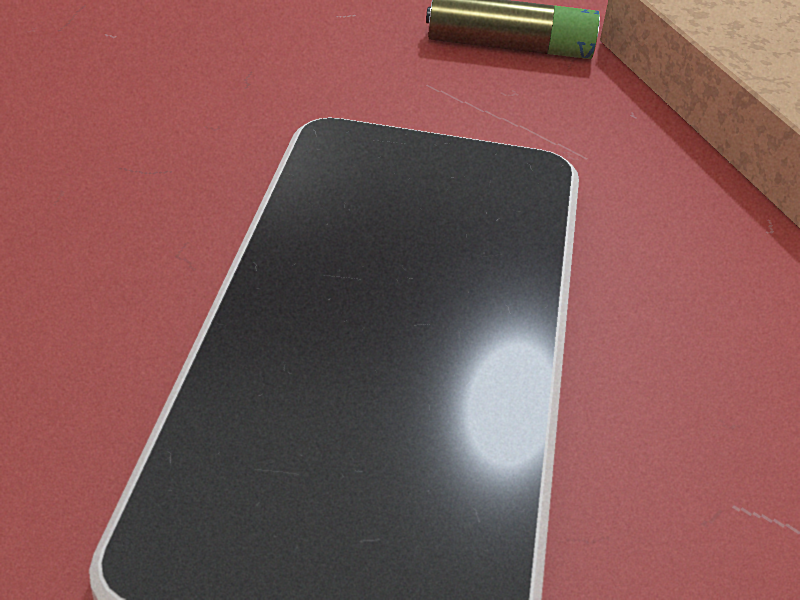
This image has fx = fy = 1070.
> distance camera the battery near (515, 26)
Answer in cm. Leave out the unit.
31.6
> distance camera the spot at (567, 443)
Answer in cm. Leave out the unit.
20.7
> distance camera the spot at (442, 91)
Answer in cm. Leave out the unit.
30.5
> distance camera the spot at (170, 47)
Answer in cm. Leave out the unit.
31.3
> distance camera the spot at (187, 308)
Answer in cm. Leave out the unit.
22.9
